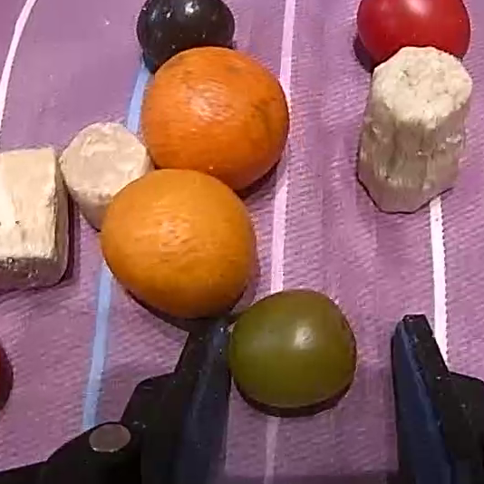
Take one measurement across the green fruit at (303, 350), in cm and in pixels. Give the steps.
Actual size ≈ 2.7 cm
Edges: (230, 371), (353, 336)
Size in pixels = sqrt((353 - 230)^2 + (371 - 336)^2) = 128 px
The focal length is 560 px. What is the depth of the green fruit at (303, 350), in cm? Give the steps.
Depth = focal length * actual size / size in pixels = 560 * 2.7 / 128 = 11.8 cm
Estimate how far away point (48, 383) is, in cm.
11.7
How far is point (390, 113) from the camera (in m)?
0.120
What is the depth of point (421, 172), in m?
0.130
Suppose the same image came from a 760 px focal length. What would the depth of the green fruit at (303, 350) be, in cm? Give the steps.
Depth = focal length * actual size / size in pixels = 760 * 2.7 / 128 = 16.0 cm
